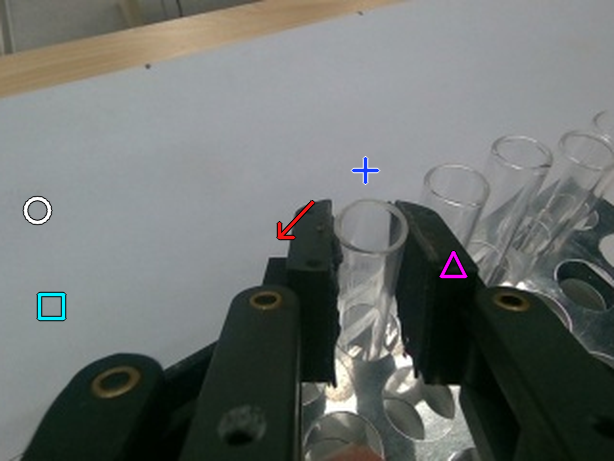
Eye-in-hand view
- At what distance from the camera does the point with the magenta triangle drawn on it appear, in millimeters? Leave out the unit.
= 78
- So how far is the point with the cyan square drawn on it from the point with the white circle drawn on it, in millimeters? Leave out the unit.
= 66
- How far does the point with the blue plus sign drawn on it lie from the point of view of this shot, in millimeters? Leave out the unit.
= 261
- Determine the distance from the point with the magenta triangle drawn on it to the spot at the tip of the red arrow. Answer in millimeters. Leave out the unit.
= 156
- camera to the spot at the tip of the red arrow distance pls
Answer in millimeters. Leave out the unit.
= 227
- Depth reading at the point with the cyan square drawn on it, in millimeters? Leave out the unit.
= 199
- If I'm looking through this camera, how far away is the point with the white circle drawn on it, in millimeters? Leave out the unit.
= 235
